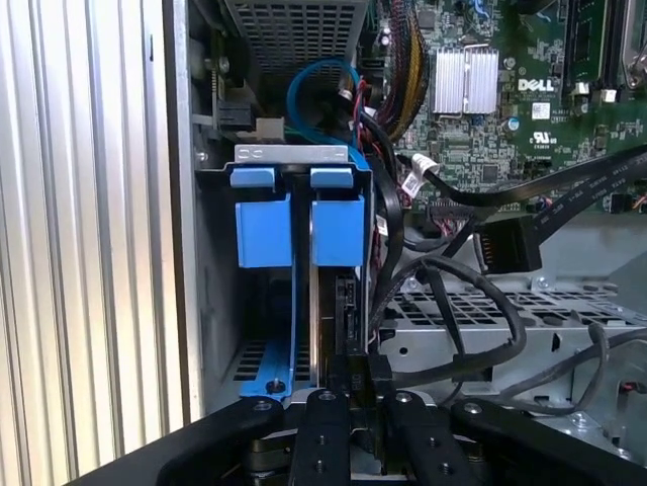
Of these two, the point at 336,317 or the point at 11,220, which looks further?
the point at 11,220

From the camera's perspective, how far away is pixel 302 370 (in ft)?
0.669

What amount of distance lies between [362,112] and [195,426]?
0.545 feet

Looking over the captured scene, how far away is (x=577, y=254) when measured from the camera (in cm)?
31.8

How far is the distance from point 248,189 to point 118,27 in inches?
8.92

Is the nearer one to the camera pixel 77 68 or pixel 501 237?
pixel 501 237

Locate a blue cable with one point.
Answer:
(304, 91)

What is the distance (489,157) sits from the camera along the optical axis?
0.959 ft

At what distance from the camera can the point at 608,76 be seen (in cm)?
27.5

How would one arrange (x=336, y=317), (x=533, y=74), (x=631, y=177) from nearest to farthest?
(x=631, y=177) → (x=336, y=317) → (x=533, y=74)

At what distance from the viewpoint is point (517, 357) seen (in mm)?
230

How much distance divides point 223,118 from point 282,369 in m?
0.133

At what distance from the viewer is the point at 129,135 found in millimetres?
300

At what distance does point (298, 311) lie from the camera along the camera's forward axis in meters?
0.198

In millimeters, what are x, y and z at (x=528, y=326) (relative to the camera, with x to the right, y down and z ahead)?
(119, 46, 232)

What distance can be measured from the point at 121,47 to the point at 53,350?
242mm

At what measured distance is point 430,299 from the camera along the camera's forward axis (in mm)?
291

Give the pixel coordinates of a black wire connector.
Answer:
[363, 368]

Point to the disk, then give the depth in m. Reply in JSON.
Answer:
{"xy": [333, 298], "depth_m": 0.169}

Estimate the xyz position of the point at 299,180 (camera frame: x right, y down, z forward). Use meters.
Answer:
(-0.010, -0.027, 0.162)
